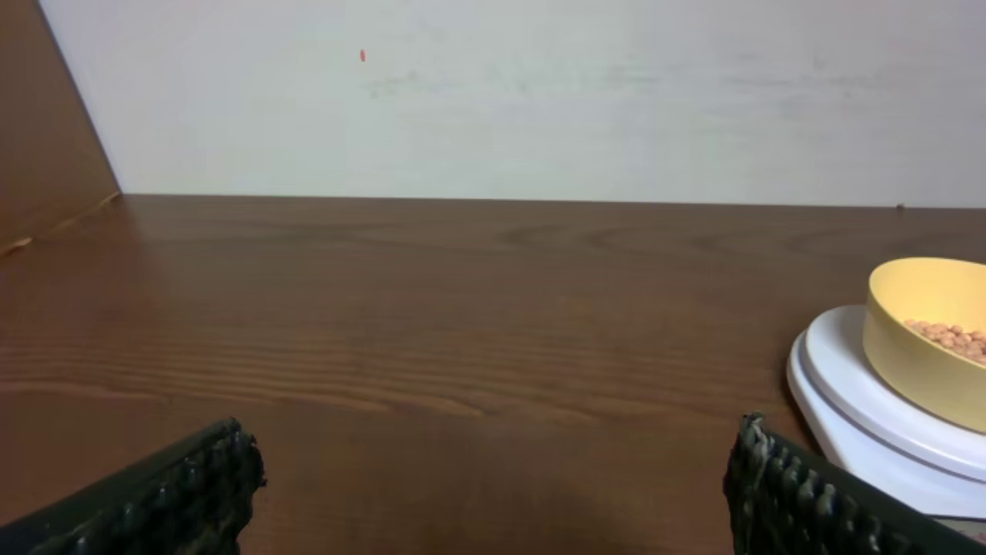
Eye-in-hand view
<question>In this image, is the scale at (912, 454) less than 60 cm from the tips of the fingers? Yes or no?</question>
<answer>Yes</answer>
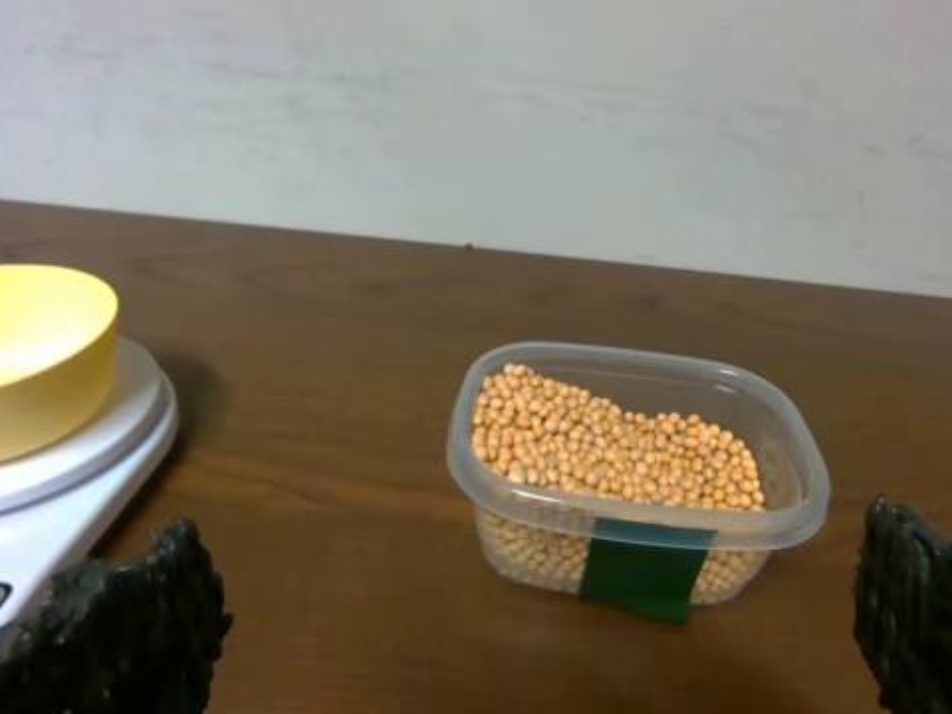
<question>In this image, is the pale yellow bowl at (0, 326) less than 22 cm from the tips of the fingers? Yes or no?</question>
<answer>No</answer>
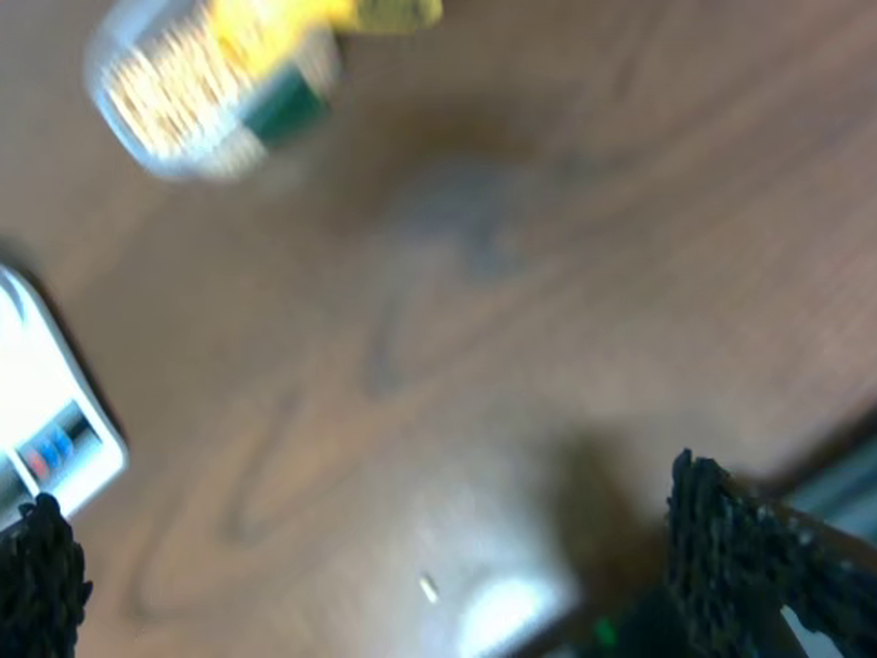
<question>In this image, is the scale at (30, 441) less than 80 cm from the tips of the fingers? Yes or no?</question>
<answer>Yes</answer>
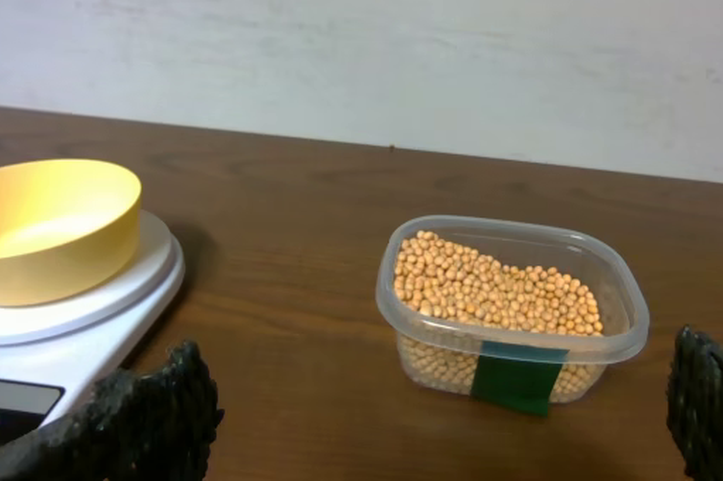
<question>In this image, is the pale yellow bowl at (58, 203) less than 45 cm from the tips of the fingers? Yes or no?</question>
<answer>Yes</answer>
